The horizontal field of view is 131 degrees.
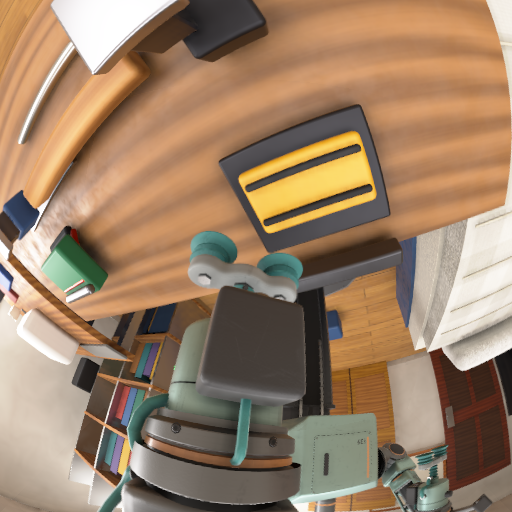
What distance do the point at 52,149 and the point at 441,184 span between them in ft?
1.62

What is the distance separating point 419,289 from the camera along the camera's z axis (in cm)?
89.5

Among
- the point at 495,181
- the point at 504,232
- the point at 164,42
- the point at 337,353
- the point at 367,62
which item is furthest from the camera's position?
the point at 337,353

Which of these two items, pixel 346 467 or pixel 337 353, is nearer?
pixel 346 467

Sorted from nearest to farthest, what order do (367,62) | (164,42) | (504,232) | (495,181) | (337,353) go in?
(164,42) → (367,62) → (495,181) → (504,232) → (337,353)

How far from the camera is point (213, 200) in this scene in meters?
0.28

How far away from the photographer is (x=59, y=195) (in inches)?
11.03

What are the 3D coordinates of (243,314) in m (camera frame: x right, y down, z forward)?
(-0.004, 0.019, 0.069)

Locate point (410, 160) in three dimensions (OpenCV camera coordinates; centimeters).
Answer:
(18.3, -11.3, 20.5)

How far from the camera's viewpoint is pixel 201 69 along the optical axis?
0.17 meters

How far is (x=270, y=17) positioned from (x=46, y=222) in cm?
52.4

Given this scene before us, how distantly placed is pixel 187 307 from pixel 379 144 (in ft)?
5.61

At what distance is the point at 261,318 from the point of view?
0.07m

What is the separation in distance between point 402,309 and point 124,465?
214.2 centimetres

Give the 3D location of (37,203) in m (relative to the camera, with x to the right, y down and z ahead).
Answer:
(-0.326, -0.078, 0.216)

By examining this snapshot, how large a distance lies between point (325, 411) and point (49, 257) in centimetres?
94.2

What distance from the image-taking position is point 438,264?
0.62m

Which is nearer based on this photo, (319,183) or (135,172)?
(319,183)

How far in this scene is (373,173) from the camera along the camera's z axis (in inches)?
7.86

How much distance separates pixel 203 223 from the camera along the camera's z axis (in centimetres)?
30.3

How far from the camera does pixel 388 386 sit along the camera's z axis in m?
2.34

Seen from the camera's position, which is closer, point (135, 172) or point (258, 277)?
point (258, 277)

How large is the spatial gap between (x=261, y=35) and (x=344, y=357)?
9.997 feet
